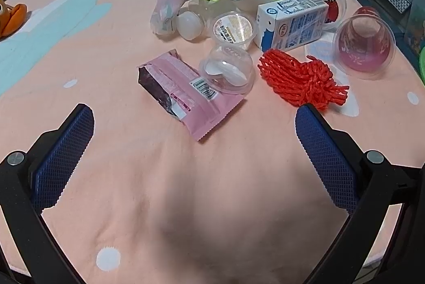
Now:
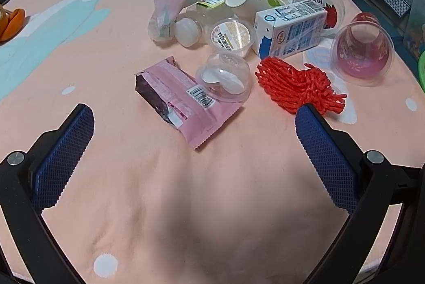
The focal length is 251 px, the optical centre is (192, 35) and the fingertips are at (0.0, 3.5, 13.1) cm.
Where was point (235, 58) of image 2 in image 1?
[237, 50]
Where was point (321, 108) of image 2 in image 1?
[324, 100]
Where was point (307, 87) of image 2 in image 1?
[310, 79]
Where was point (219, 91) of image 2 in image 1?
[222, 83]
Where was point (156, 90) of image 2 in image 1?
[159, 82]
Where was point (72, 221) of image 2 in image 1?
[74, 215]
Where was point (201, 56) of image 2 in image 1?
[204, 49]
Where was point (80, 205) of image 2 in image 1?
[83, 199]
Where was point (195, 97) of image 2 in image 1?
[198, 89]
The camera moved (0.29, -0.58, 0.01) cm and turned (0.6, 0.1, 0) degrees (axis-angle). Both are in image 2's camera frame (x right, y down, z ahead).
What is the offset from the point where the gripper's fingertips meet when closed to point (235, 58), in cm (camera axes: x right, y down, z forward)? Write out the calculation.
In image 1: (237, 50)
Lens distortion: small
Corrected for the turn = (237, 50) rotated by (-0.6, -0.1, 0) degrees = (237, 53)
Shift in y = 53 − 58 = -5 px, too small to triangulate
Depth ≈ 32.0 cm
Right of the camera = (x − centre x) × depth / focal length = (235 − 192) × 32.0 / 251 = 5.5 cm
Down from the camera = (y − centre y) × depth / focal length = (58 − 35) × 32.0 / 251 = 2.9 cm
Offset = (right, down, depth) − fingertips = (5.5, 2.9, 32.0) − (0.0, 3.5, 13.1) = (5.5, -0.6, 18.9) cm
Between the fingers? no
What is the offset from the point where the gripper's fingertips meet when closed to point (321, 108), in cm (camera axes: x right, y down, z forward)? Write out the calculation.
In image 1: (324, 100)
Lens distortion: too large to triangulate
Depth ≈ 22.7 cm
Right of the camera ≈ 13.4 cm
Down from the camera ≈ 7.6 cm
Offset = (right, down, depth) − fingertips = (13.4, 7.6, 22.7) − (0.0, 3.5, 13.1) = (13.4, 4.1, 9.6) cm
Between the fingers? no
